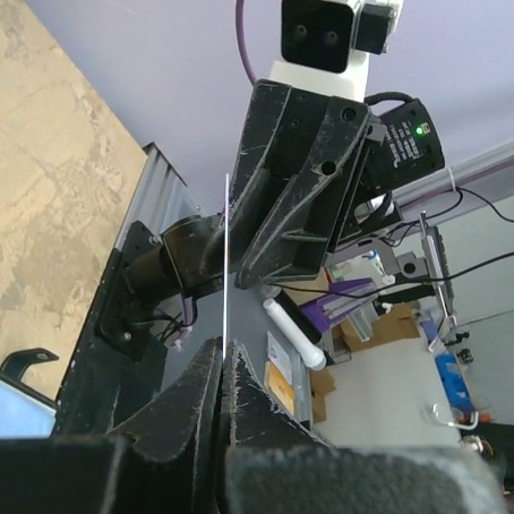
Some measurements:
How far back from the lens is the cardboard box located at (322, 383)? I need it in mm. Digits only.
2899
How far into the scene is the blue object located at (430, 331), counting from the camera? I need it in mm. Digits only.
2906
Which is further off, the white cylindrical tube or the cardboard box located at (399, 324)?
cardboard box
